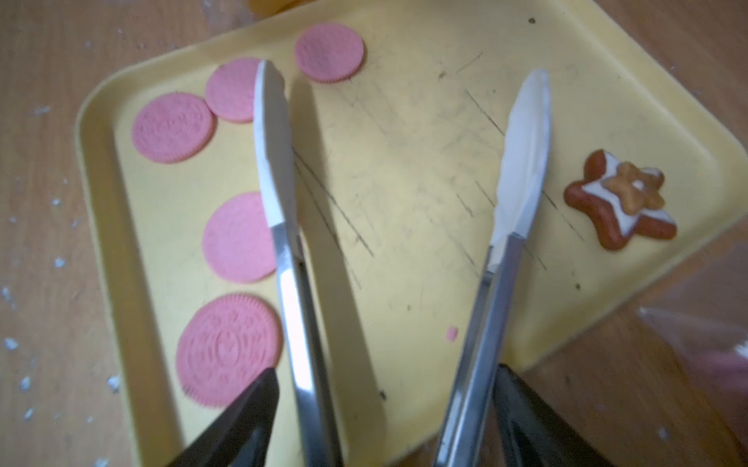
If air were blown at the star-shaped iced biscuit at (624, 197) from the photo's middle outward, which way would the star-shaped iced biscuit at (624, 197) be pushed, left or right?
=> Right.
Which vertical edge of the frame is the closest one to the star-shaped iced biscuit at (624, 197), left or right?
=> Right.
